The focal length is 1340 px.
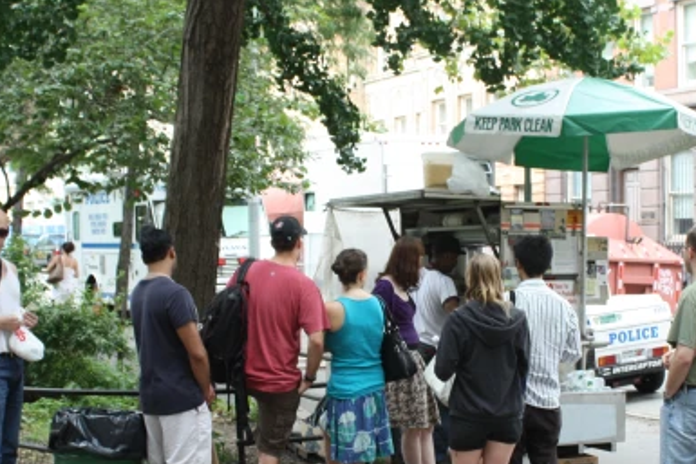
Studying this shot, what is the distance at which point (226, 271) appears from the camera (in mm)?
25791

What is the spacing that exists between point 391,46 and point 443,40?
2.43 ft

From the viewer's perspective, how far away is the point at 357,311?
26.0ft

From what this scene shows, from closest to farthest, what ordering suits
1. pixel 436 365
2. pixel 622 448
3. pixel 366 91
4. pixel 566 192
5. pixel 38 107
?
pixel 436 365, pixel 622 448, pixel 38 107, pixel 566 192, pixel 366 91

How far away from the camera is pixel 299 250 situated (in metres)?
8.05

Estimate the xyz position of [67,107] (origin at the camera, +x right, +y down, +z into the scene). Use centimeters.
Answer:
(-382, -170, 1875)

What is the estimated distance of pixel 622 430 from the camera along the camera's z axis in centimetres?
965

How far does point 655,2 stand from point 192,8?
27233 millimetres

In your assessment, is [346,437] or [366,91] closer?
[346,437]

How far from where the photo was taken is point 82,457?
24.7ft

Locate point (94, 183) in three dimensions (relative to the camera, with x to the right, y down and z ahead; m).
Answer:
(-3.84, -0.73, 20.72)

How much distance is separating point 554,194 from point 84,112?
2347 centimetres

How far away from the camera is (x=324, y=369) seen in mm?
14205

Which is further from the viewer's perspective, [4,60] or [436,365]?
[4,60]

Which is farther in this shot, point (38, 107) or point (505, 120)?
point (38, 107)

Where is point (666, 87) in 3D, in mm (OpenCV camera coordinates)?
(8234, -3746, 34539)

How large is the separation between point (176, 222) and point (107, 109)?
9058 mm

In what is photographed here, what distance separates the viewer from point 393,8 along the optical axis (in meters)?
11.4

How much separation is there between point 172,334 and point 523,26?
18.4 ft

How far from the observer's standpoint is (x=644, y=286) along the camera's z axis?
1788 cm

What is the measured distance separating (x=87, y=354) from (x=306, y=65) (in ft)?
11.6

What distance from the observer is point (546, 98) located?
33.7ft

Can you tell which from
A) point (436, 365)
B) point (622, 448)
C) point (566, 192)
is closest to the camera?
point (436, 365)
